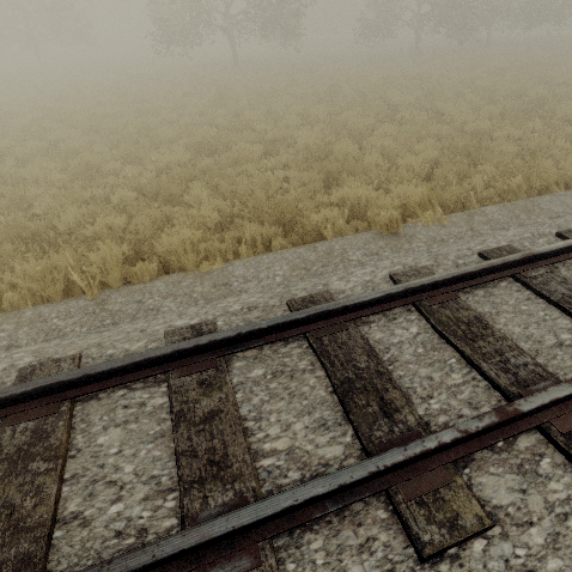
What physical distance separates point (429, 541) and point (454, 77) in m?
22.7

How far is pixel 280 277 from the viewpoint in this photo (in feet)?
15.6

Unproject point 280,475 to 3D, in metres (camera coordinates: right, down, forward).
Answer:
(-0.02, 1.24, 2.54)

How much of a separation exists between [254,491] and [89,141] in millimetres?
13392

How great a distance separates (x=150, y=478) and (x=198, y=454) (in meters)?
0.33

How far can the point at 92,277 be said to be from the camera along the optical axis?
530 centimetres

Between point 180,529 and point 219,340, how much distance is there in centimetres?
141

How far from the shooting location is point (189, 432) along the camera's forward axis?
9.24ft

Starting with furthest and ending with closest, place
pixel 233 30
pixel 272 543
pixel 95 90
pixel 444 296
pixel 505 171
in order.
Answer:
pixel 233 30 → pixel 95 90 → pixel 505 171 → pixel 444 296 → pixel 272 543

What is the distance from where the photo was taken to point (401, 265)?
14.8 feet

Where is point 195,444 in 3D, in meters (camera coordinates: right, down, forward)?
(-0.62, 1.10, 2.73)

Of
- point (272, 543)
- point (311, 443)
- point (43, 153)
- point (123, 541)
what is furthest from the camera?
point (43, 153)

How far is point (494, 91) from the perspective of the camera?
1559 cm

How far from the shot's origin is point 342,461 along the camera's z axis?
257cm

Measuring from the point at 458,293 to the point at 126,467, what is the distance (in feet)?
11.1

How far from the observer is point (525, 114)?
1122cm

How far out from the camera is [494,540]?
209cm

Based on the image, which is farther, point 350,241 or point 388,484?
point 350,241

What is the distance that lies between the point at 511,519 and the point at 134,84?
27558 millimetres

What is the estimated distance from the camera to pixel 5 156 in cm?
1088

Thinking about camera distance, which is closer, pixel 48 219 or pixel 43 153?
pixel 48 219

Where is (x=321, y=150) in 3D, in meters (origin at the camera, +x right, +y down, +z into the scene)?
(0.87, -3.24, 9.03)

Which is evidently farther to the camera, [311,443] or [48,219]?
[48,219]
